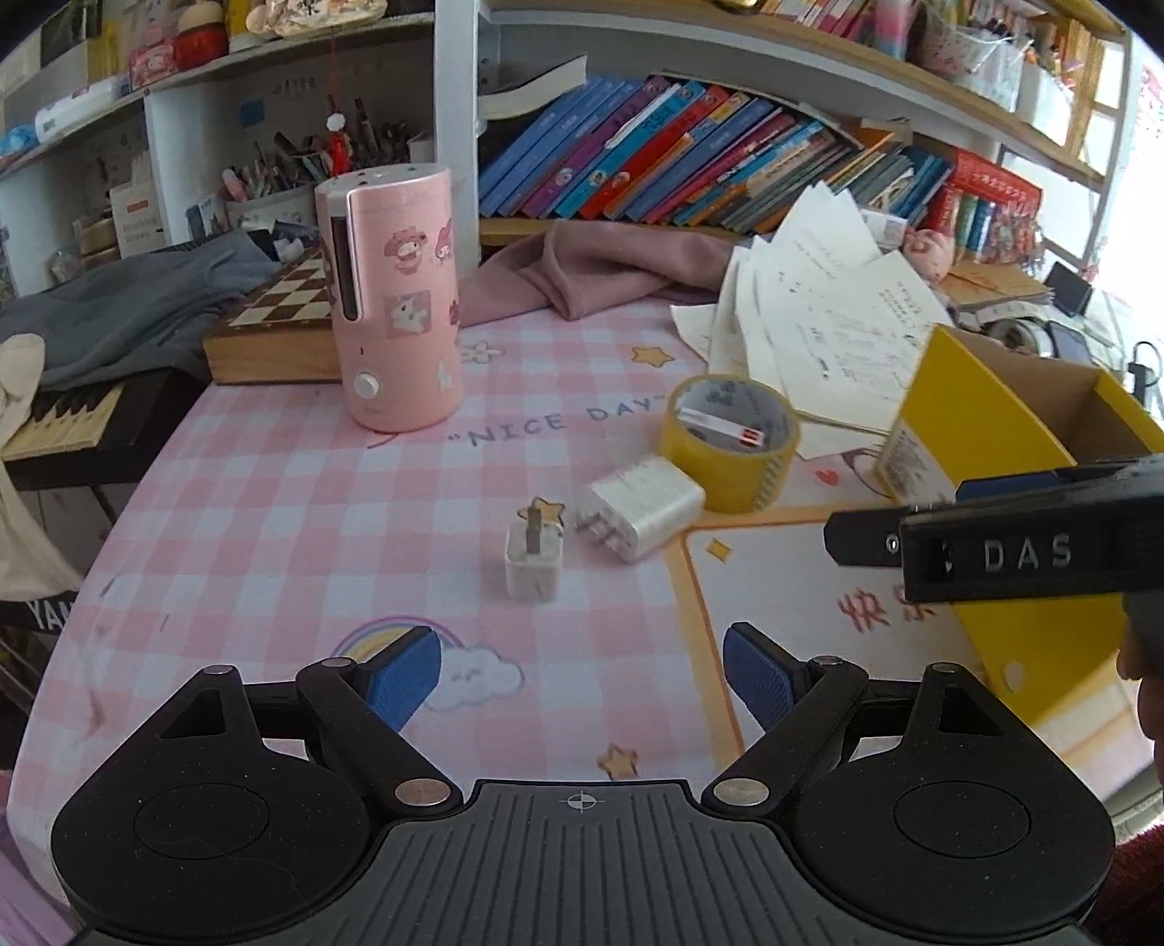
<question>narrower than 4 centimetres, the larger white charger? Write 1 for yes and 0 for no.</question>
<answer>0</answer>
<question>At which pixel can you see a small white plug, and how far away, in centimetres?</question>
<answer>(535, 565), 24.1 centimetres</answer>
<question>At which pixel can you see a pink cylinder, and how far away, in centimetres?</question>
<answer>(393, 299), 28.2 centimetres</answer>
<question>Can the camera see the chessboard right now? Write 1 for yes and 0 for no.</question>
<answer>1</answer>
